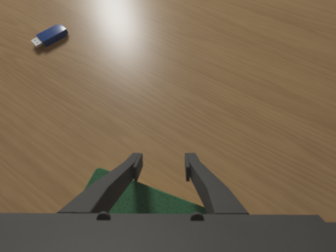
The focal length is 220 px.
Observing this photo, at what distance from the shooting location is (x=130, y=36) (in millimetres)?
283

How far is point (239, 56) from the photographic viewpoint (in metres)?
0.256

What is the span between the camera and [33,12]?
318 millimetres

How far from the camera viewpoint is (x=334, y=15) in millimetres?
284

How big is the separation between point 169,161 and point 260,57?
161mm

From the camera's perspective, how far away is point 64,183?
192 mm

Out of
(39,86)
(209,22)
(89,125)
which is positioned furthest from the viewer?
(209,22)

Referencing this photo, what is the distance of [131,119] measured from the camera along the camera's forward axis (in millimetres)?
221

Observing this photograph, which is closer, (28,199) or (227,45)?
(28,199)

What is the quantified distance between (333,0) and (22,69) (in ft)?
1.332

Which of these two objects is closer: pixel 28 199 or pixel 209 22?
pixel 28 199

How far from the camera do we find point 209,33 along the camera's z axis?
0.278 m

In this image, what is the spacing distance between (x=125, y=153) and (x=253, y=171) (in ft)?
0.370

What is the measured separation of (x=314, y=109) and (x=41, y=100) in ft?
0.911

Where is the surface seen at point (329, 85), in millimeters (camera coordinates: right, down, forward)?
(166, -42, 229)

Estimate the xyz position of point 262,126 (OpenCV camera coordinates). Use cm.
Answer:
(8.9, 0.1, 20.9)

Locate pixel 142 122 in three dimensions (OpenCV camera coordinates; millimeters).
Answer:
(-25, -3, 219)

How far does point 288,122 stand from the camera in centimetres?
21.0

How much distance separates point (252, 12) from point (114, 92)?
211 millimetres

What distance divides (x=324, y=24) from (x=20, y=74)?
36.9cm

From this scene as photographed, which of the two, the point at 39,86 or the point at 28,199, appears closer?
the point at 28,199

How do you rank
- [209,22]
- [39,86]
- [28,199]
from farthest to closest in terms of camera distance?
[209,22] → [39,86] → [28,199]

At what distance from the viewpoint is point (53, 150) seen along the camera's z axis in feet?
0.684
